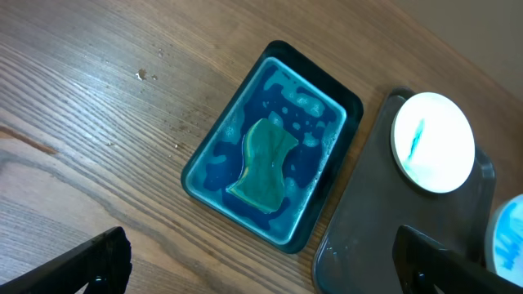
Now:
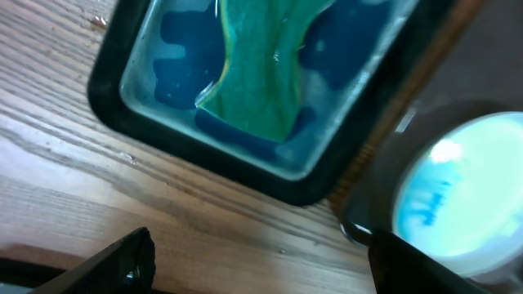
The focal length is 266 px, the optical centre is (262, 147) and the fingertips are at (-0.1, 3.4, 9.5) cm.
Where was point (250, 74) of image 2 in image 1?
[261, 173]
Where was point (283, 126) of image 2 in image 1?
[277, 204]
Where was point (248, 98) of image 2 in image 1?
[261, 184]
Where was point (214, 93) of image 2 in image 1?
[241, 181]
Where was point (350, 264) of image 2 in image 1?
out of view
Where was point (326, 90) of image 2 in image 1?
[296, 188]
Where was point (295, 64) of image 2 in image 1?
[281, 172]
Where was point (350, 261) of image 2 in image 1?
out of view
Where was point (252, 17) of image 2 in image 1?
[263, 147]
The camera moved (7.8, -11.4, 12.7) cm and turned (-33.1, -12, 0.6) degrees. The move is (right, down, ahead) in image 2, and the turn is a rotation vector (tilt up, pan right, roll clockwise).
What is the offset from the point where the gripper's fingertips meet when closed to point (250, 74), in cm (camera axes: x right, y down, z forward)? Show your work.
Match in image 1: (261, 173)
Lens distortion: small
With the camera's turn undone = (261, 173) rotated by (33.1, 12, -0.6) degrees = (322, 6)
Shift in x = 322 - 250 = 72 px
Pixels from centre = 322 - 262 = 60 px
Depth = (focal length · move right - pixels from centre · move ahead) / shift = (266 · 7.8 - 60 · 12.7) / 72 = (2074.8 - 762) / 72 = 1312.8 / 72 = 18.2 cm
Right of the camera = (x - centre x) · depth / focal length = (250 - 262) · 18.2 / 266 = -0.8 cm
Down from the camera = (y - centre y) · depth / focal length = (74 - 147) · 18.2 / 266 = -5.0 cm
Offset = (right, down, depth) - fingertips = (-0.8, -5.0, 18.2) - (-0.1, 3.4, 9.5) = (-0.7, -8.4, 8.7) cm
Between the fingers? no
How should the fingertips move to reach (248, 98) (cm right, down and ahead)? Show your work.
Match in image 1: (261, 184)
Lens distortion: small
With the camera's turn undone = (261, 184) rotated by (33.1, 12, -0.6) degrees = (321, 20)
Shift in y = 20 - 98 = -78 px
Pixels from centre = 20 - 147 = -127 px
Depth = (focal length · move down - pixels from centre · move ahead) / shift = (266 · (-11.4) - (-127) · 12.7) / (-78) = (-3032.4 - (-1612.9)) / (-78) = -1419.5 / (-78) = 18.2 cm
Right of the camera = (x - centre x) · depth / focal length = (248 - 262) · 18.2 / 266 = -1.0 cm
Down from the camera = (y - centre y) · depth / focal length = (98 - 147) · 18.2 / 266 = -3.4 cm
Offset = (right, down, depth) - fingertips = (-1.0, -3.4, 18.2) - (-0.1, 3.4, 9.5) = (-0.9, -6.8, 8.7) cm
Between the fingers? no
